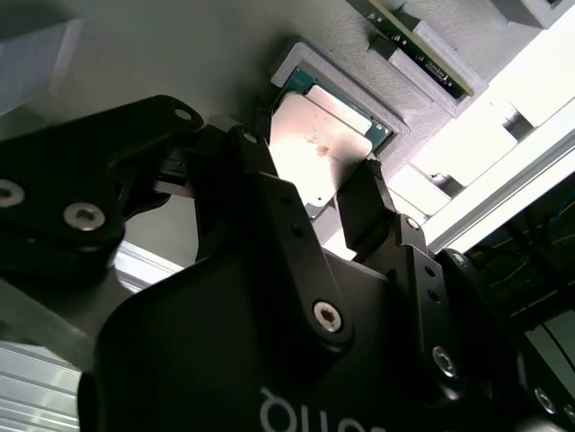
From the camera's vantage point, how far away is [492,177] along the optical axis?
179 mm

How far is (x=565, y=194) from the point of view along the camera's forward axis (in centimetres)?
115.2

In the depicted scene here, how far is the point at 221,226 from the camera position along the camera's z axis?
0.101 m

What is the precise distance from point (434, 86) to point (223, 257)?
0.302ft

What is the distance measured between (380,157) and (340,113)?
27mm

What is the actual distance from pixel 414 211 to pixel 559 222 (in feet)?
4.456

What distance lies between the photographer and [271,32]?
13.2 centimetres

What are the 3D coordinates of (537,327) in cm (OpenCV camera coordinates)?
(73.8, 32.9, 103.0)

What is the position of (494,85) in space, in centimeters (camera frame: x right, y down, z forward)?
(9.1, -5.6, 15.3)

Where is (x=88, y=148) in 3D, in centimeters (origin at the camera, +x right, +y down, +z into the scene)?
(-4.3, -1.5, 7.8)

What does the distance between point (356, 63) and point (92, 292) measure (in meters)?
0.122

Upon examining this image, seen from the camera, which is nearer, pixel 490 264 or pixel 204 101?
pixel 204 101

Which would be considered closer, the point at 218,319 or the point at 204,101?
the point at 218,319

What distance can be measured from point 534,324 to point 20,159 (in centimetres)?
129.2

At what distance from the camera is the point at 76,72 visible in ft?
0.455

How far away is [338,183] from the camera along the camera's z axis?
16.1 centimetres

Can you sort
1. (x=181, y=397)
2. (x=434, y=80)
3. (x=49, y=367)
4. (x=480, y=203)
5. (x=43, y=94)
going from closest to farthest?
1. (x=181, y=397)
2. (x=434, y=80)
3. (x=43, y=94)
4. (x=480, y=203)
5. (x=49, y=367)

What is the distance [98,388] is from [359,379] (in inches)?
1.80

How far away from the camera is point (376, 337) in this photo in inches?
3.14

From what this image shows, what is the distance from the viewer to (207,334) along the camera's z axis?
0.062 meters

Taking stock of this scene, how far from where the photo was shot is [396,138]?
5.67 inches

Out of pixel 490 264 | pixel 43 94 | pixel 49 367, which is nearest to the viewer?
pixel 43 94

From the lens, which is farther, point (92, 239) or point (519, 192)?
point (519, 192)
